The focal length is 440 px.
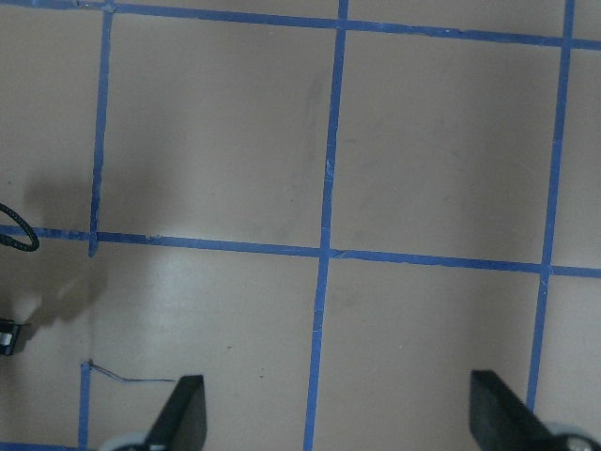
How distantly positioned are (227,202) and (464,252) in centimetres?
25.8

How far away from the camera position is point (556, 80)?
45.8 cm

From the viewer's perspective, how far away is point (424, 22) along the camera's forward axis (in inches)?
17.91

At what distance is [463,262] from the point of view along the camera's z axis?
468 mm

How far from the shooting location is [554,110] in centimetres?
46.0

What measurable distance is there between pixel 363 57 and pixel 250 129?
14.0 centimetres

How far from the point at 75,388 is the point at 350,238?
34.1 centimetres

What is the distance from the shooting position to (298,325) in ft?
1.546

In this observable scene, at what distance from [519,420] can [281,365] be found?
1.256 feet

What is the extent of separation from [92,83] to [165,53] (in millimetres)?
83

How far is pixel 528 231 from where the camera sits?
1.531 feet

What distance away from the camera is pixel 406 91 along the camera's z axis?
0.458 meters

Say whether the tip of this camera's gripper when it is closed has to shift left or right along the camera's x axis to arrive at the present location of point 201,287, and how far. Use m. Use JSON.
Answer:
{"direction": "left", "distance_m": 0.120}

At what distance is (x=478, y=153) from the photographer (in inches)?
18.19

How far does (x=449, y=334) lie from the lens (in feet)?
1.550

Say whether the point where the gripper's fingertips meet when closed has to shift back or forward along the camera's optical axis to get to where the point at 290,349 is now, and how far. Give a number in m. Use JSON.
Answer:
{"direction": "forward", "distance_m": 0.312}

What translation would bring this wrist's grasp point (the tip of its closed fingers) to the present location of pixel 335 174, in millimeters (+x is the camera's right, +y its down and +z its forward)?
(23, -112, 303)

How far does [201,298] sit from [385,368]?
0.213 m

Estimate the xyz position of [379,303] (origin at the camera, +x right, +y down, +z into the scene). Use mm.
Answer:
(83, 83, 470)

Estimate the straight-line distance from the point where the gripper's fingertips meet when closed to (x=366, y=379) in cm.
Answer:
33.8

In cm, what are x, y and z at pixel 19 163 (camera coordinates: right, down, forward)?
(-30.0, -6.6, 46.1)

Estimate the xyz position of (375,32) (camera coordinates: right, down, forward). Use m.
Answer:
(0.076, -0.201, 0.455)
